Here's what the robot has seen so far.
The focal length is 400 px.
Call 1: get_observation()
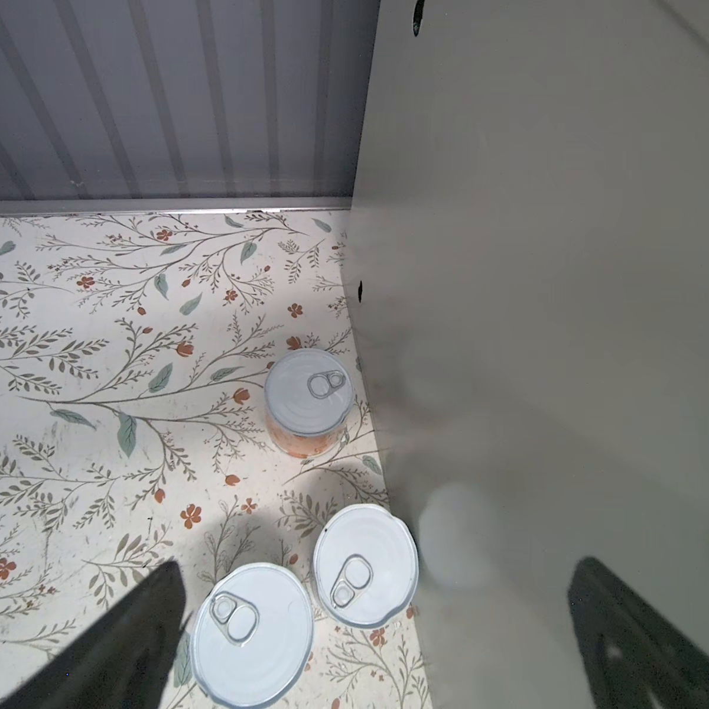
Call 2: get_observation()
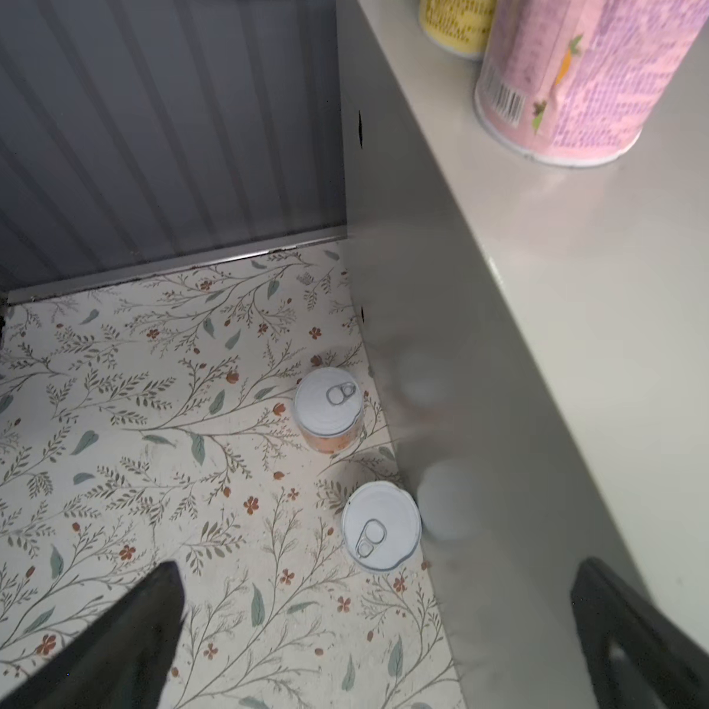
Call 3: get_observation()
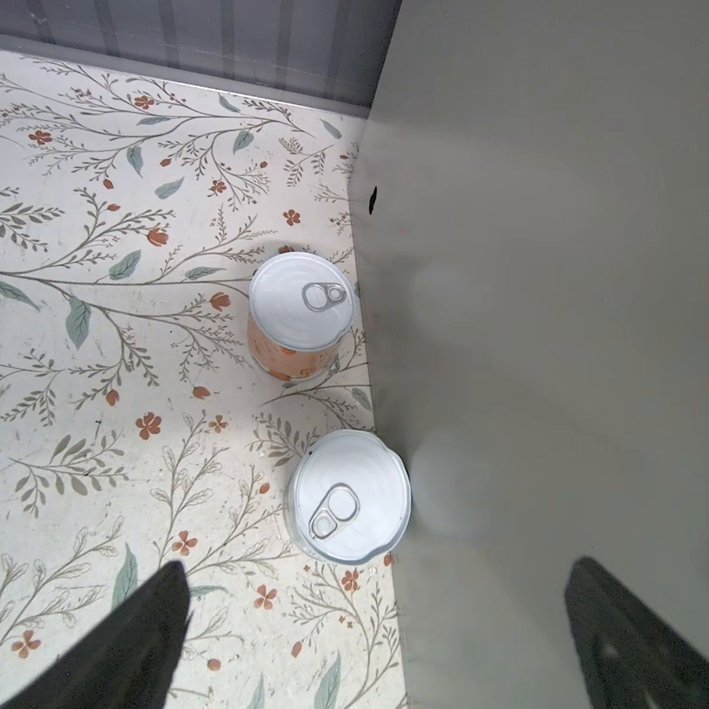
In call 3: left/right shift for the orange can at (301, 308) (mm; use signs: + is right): -51
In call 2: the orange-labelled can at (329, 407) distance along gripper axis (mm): 295
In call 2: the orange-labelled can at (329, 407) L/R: left
